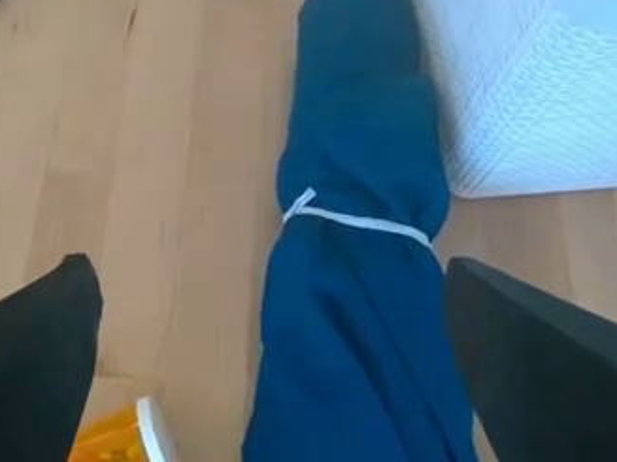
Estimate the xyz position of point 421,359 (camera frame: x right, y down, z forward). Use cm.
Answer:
(5.1, 5.9, 30.2)

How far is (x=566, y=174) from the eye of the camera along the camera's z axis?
0.37m

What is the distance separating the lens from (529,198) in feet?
1.33

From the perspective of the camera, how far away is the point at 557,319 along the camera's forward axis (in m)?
0.09

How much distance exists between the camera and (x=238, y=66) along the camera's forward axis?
424 mm

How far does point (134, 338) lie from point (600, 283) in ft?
0.91

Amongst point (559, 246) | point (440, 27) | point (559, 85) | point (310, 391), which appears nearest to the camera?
point (559, 85)

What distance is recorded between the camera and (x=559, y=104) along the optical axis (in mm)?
277

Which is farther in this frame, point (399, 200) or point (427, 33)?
point (427, 33)

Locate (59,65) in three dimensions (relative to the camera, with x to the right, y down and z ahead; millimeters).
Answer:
(-179, -119, 413)

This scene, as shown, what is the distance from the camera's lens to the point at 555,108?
0.28 metres

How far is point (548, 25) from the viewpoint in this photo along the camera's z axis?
22.8cm

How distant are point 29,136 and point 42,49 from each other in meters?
0.07

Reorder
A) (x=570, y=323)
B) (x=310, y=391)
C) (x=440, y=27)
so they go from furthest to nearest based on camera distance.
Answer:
(x=440, y=27), (x=310, y=391), (x=570, y=323)

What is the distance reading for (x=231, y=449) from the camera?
0.35 meters

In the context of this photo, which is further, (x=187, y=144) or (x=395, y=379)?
(x=187, y=144)

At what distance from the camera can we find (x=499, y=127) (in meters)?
0.31

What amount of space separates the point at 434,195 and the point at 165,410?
191 mm

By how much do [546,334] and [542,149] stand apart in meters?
0.26

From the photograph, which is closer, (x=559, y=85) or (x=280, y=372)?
(x=559, y=85)

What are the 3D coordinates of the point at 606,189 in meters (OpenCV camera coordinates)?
(0.183, -0.027, 0.413)

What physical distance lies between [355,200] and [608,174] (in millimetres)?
163

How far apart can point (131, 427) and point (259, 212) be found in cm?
15.0
